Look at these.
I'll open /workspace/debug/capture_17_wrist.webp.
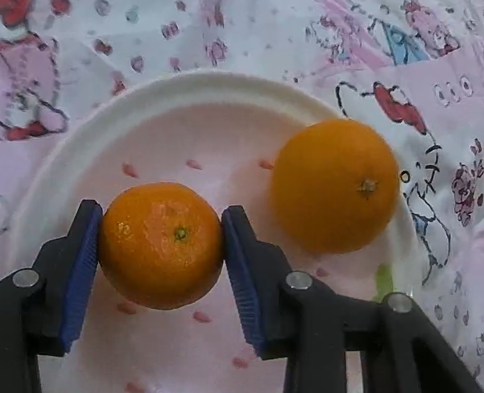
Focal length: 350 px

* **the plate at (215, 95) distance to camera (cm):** 17
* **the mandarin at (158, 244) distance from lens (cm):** 10
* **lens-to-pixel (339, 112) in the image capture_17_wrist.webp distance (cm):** 19
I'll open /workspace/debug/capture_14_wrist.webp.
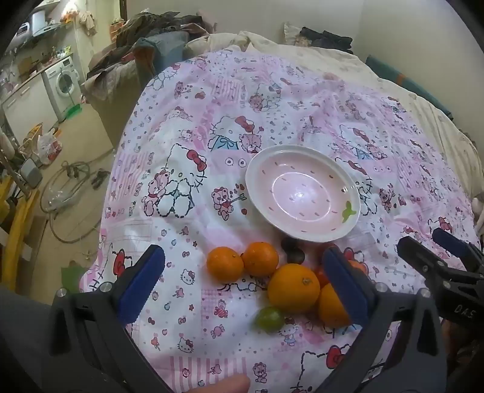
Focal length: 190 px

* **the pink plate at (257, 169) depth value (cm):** 31
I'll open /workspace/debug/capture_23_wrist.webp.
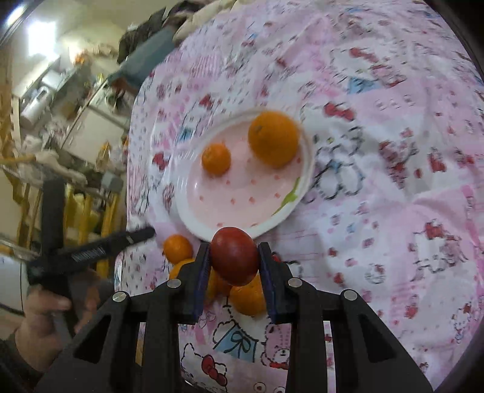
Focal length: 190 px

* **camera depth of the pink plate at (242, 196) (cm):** 24
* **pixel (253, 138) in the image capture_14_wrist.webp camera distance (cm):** 36
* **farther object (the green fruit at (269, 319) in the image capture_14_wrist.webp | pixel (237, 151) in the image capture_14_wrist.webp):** pixel (237, 151) in the image capture_14_wrist.webp
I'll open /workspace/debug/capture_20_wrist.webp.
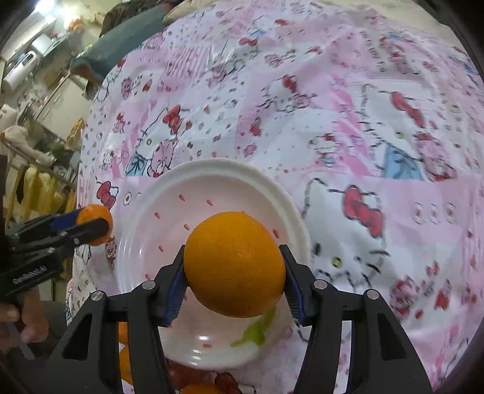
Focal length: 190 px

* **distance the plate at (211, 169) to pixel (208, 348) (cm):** 17
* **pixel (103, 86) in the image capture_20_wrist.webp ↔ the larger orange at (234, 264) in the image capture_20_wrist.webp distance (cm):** 47
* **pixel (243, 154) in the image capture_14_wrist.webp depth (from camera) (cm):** 33
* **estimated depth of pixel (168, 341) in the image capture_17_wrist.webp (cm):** 15
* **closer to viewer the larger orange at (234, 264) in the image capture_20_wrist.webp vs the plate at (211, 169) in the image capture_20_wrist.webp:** larger orange
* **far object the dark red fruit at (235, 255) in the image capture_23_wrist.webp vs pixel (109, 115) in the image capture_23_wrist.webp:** pixel (109, 115) in the image capture_23_wrist.webp
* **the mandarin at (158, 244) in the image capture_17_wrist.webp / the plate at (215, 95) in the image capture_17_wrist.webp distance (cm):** 9
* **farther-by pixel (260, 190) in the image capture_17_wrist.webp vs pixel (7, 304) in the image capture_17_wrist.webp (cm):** 12
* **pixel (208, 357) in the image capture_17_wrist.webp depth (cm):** 15
